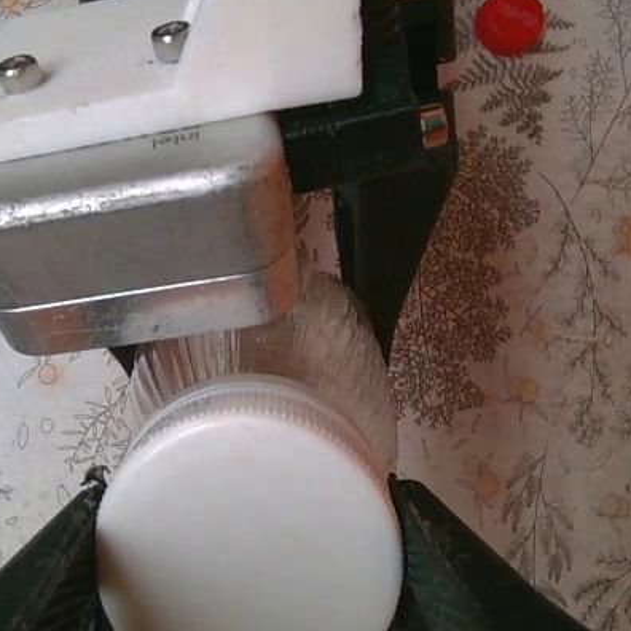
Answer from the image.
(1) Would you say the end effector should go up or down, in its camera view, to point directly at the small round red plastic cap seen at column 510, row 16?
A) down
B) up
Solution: B
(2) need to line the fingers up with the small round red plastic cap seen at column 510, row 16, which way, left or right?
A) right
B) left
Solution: A
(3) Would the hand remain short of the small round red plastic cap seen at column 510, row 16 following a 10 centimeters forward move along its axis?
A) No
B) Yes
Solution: B
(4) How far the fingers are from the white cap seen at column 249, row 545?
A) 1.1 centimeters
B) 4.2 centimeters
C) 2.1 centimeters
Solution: C
